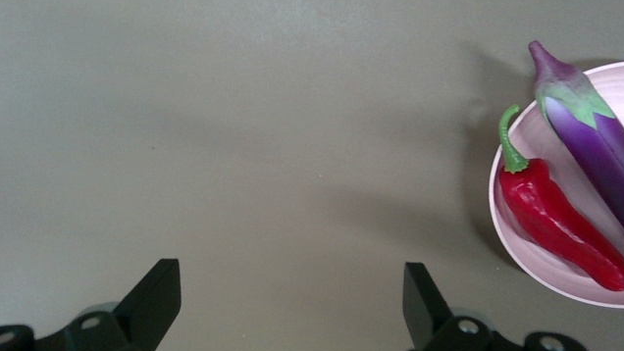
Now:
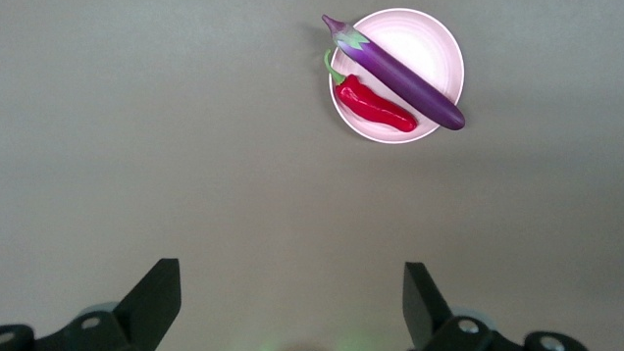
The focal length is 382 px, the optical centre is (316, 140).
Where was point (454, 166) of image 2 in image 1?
out of view
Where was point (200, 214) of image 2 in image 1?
[216, 284]
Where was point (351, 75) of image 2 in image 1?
[539, 160]
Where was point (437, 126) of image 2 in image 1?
out of view
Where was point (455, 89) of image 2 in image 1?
out of view
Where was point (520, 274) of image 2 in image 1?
out of view
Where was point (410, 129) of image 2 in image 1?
[616, 288]
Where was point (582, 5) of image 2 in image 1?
out of view
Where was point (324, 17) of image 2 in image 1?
[534, 46]
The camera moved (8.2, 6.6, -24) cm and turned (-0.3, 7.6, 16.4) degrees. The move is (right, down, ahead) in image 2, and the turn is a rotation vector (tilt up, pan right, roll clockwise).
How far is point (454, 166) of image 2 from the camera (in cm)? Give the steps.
In image 1: out of view, so can't triangulate
Estimated depth ≈ 61.7 cm
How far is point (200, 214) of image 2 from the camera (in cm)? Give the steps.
In image 1: (216, 284)
Lens distortion: small
Corrected for the turn = (216, 284) rotated by (0.3, -7.6, -16.4) degrees = (208, 318)
Parallax in y = 318 - 214 = 104 px
Pixels from centre = 318 - 140 = 178 px
Depth = (focal length · move down - pixels from centre · move ahead) / parallax = (382 · 6.6 - 178 · (-24)) / 104 = (2521.2 - (-4272)) / 104 = 6793.2 / 104 = 65.3 cm
